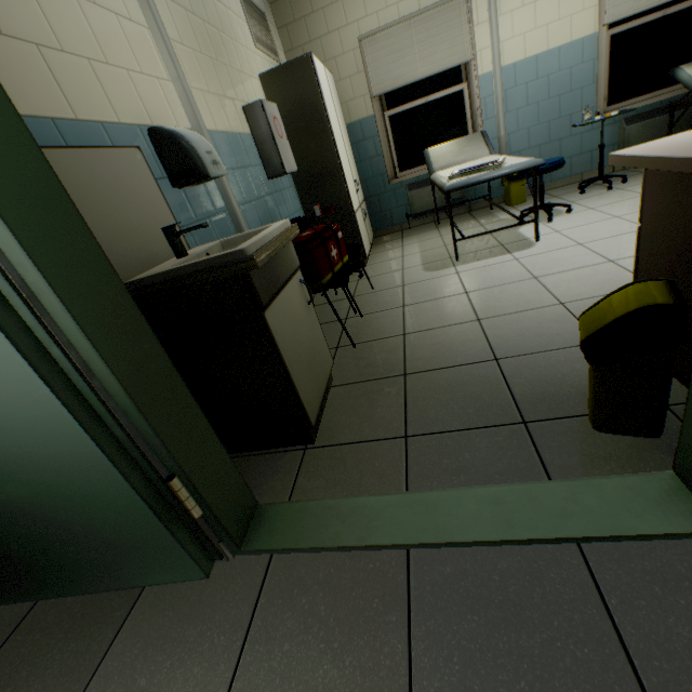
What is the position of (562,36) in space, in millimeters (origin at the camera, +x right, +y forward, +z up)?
(2572, 4105, 3676)

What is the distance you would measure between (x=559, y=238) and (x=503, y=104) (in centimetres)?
249

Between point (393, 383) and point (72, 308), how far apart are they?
1493mm

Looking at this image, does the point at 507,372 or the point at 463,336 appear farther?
the point at 463,336

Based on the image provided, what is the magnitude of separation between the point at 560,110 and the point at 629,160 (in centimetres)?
435

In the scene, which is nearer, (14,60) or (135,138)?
(14,60)

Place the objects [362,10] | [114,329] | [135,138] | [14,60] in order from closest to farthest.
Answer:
[114,329]
[14,60]
[135,138]
[362,10]

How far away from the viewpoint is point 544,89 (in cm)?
437

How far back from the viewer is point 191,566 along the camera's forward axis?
1192mm

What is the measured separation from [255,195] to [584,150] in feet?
14.8

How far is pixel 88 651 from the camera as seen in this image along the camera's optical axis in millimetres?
1158

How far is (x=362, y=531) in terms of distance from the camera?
47.7 inches

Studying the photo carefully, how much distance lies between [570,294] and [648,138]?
12.8 ft

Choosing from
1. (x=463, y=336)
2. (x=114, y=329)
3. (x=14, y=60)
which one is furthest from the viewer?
(x=463, y=336)

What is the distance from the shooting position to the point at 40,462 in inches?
38.5

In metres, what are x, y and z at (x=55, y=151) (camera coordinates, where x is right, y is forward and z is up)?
(-1.07, 1.27, 0.71)

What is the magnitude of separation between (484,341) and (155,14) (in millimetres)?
2652

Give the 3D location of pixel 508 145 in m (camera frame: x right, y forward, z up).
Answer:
(2.22, 4.71, 2.73)

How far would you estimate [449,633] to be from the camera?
92 cm

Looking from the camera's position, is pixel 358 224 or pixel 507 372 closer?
pixel 507 372

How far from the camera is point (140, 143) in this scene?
1717 mm

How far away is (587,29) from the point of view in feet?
13.3

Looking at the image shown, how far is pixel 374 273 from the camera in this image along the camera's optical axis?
3.91 m
